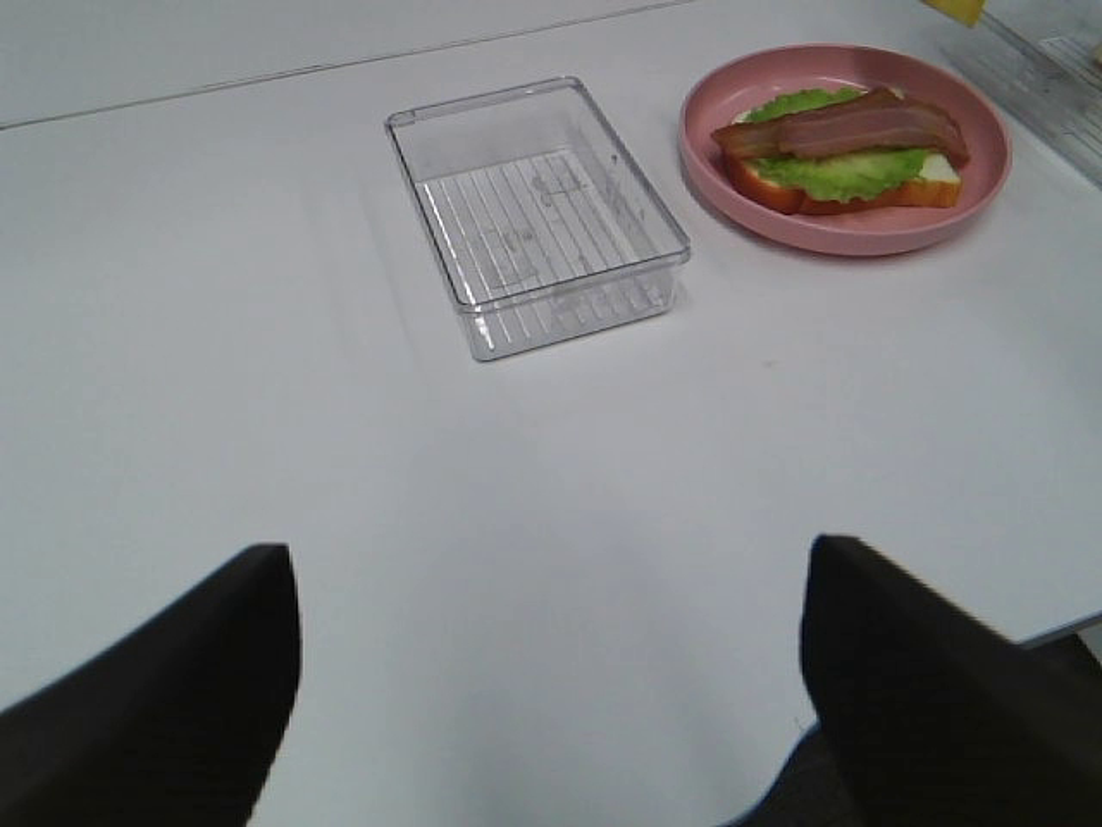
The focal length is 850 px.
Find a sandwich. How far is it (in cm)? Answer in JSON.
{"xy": [817, 150], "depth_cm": 53.6}
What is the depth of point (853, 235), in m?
0.497
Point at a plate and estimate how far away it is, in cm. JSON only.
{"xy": [751, 78], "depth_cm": 62.1}
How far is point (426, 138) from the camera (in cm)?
56.6
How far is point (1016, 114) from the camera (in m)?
0.613
